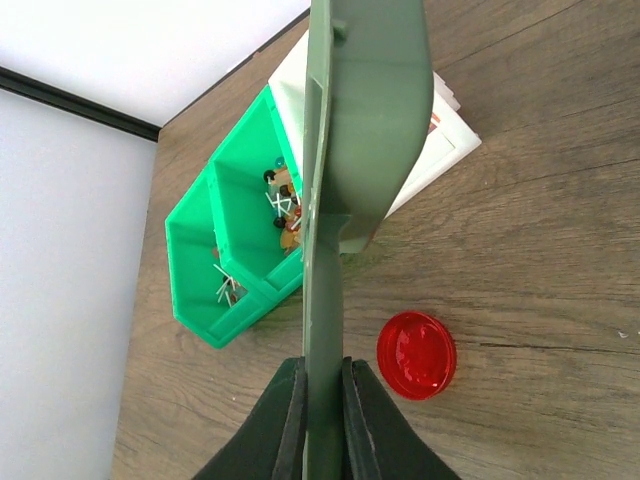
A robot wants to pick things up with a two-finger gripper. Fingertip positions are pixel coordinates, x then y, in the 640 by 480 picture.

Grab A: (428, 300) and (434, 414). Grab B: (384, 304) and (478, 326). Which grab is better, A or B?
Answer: A

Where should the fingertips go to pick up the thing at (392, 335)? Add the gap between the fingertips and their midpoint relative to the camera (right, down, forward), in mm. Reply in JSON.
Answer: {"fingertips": [[413, 298], [424, 414]], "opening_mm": 87, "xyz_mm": [78, 89, 301]}

